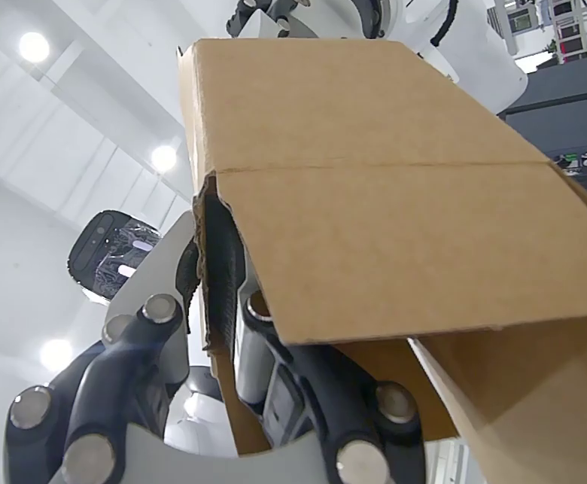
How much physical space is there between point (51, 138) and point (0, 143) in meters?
0.387

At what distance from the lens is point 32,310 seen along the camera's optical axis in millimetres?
2706

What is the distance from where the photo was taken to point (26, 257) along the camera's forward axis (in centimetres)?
268.0

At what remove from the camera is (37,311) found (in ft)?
8.954

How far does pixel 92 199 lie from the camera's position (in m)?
2.964

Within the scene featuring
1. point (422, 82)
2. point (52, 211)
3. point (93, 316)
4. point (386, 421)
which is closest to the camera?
point (386, 421)

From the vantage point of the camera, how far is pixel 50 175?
107.45 inches

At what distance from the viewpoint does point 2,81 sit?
2.516m

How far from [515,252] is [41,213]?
346.9 cm

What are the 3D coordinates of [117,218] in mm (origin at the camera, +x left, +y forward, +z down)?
(299, 569, -36)

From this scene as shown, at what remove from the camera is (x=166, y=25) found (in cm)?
369.0

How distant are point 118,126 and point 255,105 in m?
3.912

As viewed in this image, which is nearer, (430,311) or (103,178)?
(430,311)

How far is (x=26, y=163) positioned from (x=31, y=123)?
0.353 m

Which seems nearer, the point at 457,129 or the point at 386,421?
the point at 386,421

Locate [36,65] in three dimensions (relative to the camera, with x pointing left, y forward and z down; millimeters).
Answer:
(2401, 2922, -1650)

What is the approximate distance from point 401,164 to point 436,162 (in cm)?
1.0

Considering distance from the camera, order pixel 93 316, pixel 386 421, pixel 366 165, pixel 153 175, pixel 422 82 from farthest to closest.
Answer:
pixel 153 175 > pixel 93 316 > pixel 422 82 > pixel 366 165 > pixel 386 421

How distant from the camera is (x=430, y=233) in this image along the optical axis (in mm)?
86

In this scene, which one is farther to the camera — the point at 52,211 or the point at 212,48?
the point at 52,211

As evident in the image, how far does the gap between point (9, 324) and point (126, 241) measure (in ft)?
9.621

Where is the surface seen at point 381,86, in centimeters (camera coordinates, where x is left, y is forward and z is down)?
(-2.9, 12.6, -5.3)

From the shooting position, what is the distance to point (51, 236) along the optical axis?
110.58 inches
